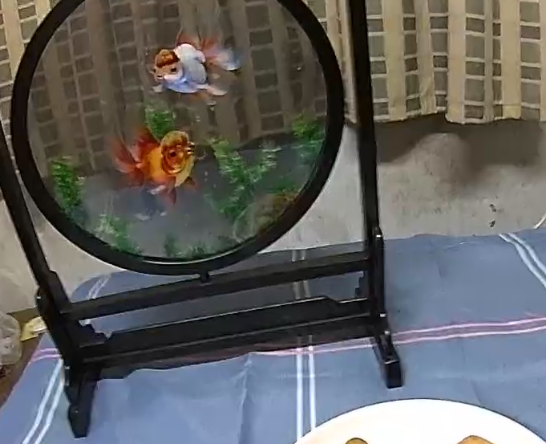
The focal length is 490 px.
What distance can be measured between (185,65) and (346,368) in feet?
1.10

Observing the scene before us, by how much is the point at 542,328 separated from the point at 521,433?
0.565 feet

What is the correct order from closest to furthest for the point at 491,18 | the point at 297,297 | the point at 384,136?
1. the point at 297,297
2. the point at 491,18
3. the point at 384,136

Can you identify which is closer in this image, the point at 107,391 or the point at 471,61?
the point at 107,391

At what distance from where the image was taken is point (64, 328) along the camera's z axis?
0.49 metres

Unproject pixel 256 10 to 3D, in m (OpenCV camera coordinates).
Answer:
(-0.017, -0.177, 0.386)

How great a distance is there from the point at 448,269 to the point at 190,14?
0.43 metres

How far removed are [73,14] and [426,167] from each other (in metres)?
0.91

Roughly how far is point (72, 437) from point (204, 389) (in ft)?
0.51

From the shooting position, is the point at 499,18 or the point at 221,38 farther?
the point at 499,18

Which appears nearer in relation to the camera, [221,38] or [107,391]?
[221,38]

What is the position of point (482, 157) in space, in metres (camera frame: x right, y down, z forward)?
(0.484, -0.168, 1.088)

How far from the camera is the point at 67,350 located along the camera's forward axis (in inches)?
19.22

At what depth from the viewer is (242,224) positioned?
467mm

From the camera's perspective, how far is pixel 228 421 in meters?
0.44

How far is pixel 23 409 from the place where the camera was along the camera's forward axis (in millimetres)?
492

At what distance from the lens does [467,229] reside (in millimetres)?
1176

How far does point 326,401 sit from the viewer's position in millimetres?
454

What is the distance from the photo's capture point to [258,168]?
446 mm

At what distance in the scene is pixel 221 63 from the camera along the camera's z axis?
0.40 m

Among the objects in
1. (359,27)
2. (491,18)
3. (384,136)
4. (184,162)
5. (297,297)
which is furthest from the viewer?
(384,136)

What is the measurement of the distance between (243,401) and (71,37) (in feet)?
1.24

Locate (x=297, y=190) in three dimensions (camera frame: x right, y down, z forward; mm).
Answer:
(22, -29, 457)
